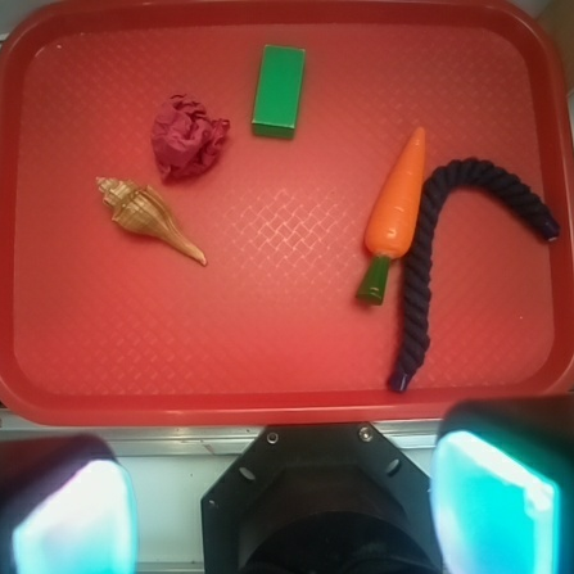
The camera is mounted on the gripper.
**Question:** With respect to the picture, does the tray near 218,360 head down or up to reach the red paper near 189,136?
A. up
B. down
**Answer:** A

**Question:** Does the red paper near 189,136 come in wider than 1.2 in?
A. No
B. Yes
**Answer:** B

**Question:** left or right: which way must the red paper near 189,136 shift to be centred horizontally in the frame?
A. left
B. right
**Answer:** B

